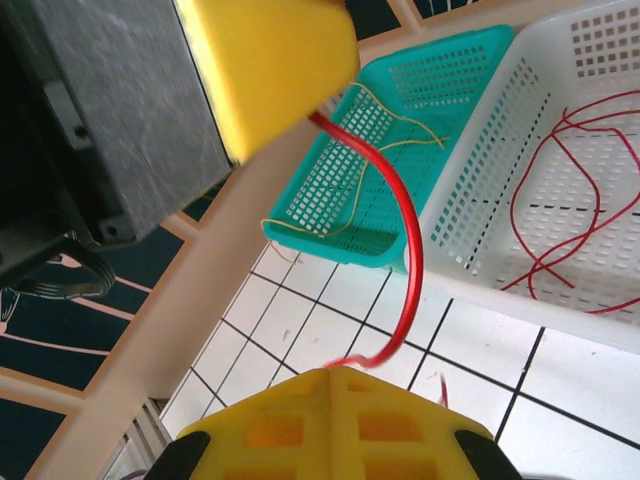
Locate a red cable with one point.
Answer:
[412,251]

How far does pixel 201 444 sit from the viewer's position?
0.061 meters

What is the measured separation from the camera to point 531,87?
0.455 meters

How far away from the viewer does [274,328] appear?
2.029ft

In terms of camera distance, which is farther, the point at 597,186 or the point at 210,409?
the point at 210,409

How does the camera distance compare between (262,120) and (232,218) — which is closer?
(262,120)

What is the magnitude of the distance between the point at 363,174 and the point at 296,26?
22.86 inches

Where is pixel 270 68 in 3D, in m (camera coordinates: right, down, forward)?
(-0.010, -0.036, 0.080)

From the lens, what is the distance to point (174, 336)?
0.745 m

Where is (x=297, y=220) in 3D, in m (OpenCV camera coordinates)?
(-0.034, -0.036, 0.610)

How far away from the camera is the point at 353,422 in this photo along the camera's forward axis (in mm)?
67

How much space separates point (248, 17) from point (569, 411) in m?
0.380

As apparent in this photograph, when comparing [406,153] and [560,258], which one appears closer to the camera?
[560,258]

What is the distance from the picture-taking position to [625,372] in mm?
315

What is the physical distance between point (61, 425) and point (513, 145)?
801 mm

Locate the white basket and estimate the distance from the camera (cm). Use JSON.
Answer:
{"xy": [600, 331], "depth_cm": 24.9}

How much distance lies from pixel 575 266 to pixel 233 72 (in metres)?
0.403

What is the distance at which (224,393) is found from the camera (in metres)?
0.611

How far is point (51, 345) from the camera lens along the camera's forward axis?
0.629m
